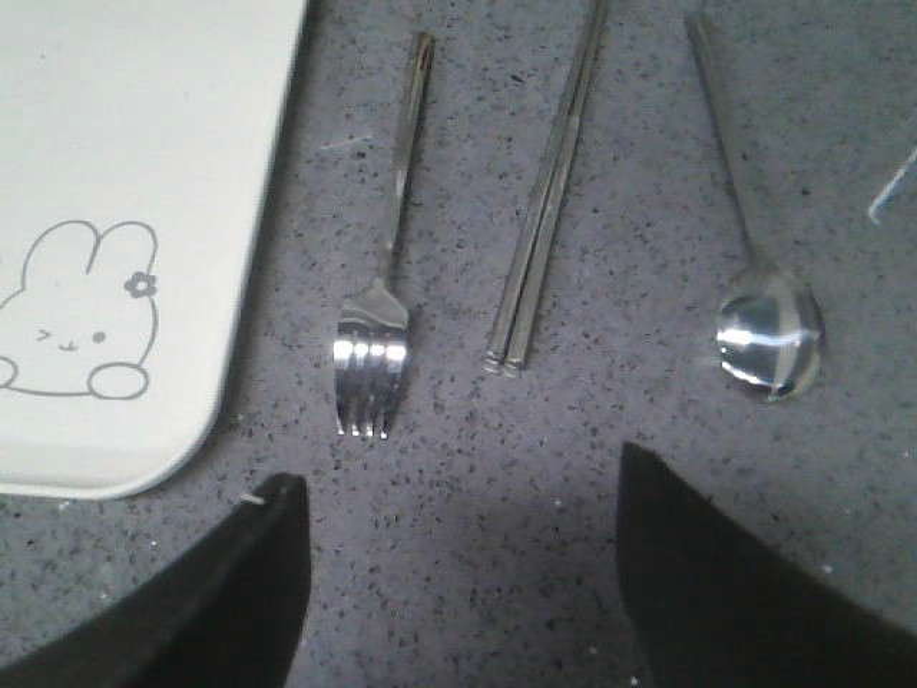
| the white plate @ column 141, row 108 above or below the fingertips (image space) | Above |
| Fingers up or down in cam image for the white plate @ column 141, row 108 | Up |
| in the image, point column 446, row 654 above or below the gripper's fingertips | Below |
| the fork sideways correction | Left: 3.3 cm |
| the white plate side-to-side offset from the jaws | Left: 13.5 cm |
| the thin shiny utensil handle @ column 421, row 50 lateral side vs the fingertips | Left |
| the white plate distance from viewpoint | 29.6 cm |
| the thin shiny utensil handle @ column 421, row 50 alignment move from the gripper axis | Left: 1.9 cm / up: 7.5 cm |
